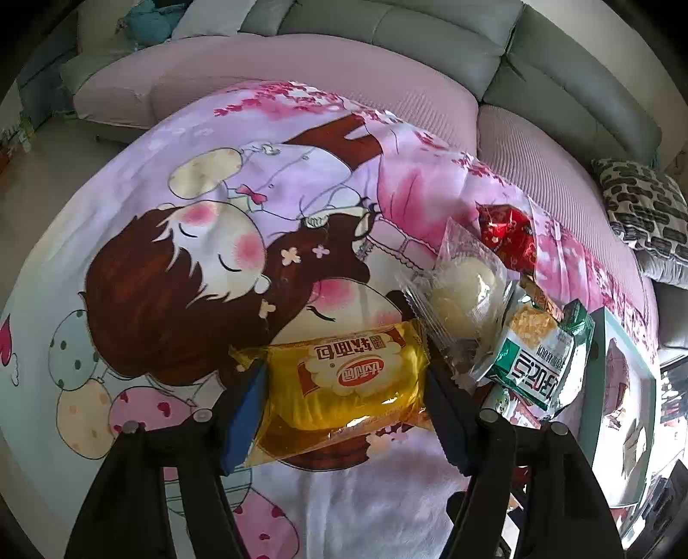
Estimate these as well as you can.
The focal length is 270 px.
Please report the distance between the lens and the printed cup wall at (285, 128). I can't spot any printed cup wall.
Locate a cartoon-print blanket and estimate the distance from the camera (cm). (181, 241), 16.1 cm
